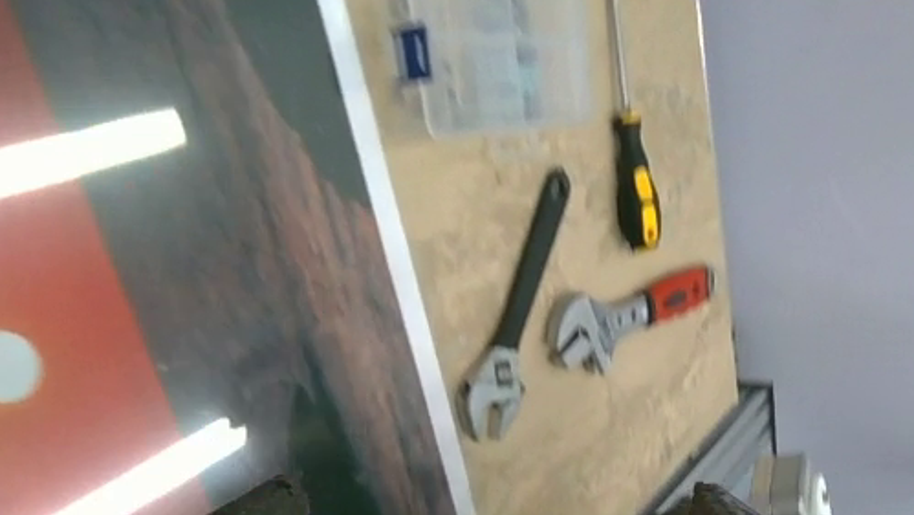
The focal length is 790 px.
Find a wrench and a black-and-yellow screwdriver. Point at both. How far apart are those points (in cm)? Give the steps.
Wrench: pixel (491, 389), depth ≈ 49.0 cm
Black-and-yellow screwdriver: pixel (638, 206), depth ≈ 58.6 cm
Offset in the image plane ≈ 16.8 cm
Depth offset = 58.6 - 49.0 = 9.6 cm
Distance = √(offset in the image plane² + depth offset²) = √(16.8² + 9.6²) = 19.3 cm
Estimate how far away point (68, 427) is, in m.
0.303
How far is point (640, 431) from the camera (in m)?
0.664
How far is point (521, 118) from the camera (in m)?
0.449
